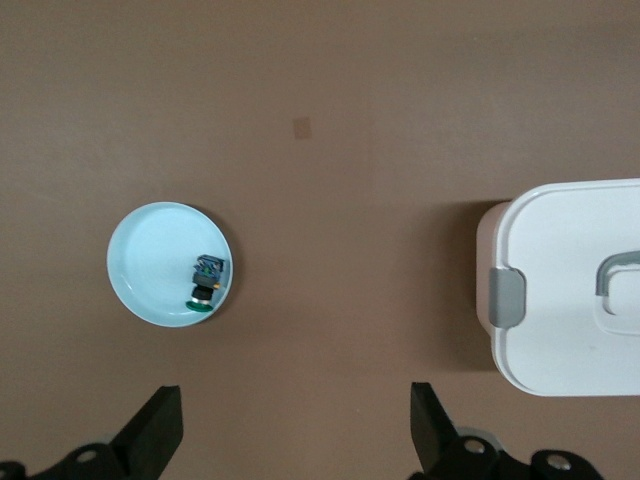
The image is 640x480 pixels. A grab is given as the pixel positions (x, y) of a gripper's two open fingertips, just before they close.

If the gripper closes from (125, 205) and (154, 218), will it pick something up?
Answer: No

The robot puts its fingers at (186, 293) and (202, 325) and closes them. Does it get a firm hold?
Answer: Yes

